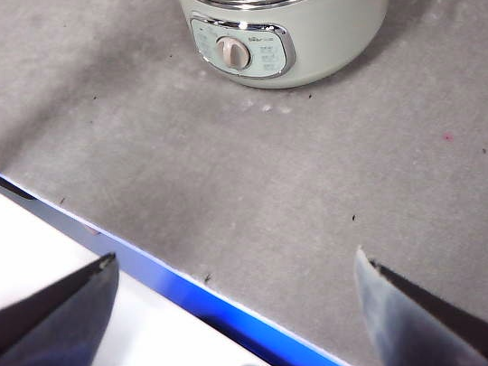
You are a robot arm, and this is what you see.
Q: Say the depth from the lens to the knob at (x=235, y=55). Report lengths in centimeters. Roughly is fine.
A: About 43 cm.
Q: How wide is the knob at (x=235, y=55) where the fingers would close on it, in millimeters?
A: About 39 mm.
